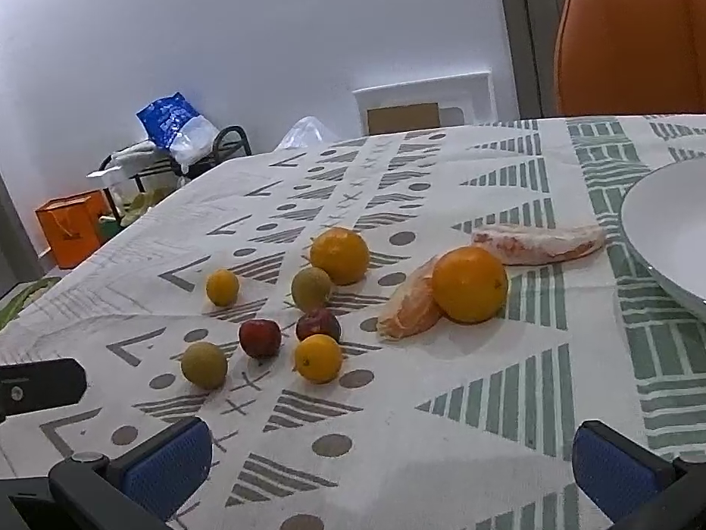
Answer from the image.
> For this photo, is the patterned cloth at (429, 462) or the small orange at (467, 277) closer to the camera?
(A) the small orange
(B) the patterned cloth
B
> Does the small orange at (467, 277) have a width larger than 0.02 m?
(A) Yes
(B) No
A
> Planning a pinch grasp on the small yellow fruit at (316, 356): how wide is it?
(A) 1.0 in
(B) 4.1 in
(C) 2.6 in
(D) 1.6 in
A
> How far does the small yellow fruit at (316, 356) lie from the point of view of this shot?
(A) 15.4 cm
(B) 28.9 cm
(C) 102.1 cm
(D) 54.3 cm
B
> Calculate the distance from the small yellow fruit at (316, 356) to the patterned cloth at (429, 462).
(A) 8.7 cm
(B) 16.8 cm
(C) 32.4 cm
A
